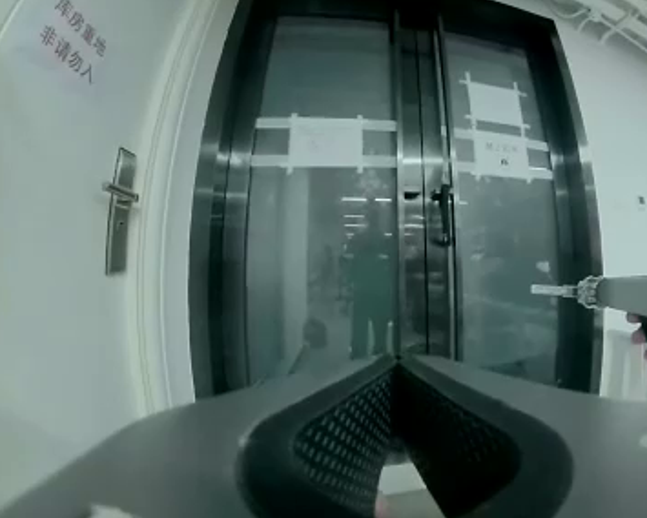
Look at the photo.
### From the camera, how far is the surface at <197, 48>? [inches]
31.6in

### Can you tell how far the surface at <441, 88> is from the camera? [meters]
1.008m

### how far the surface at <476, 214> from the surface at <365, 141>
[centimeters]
58.3cm

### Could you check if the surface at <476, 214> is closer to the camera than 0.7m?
No

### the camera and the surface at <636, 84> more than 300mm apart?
Yes

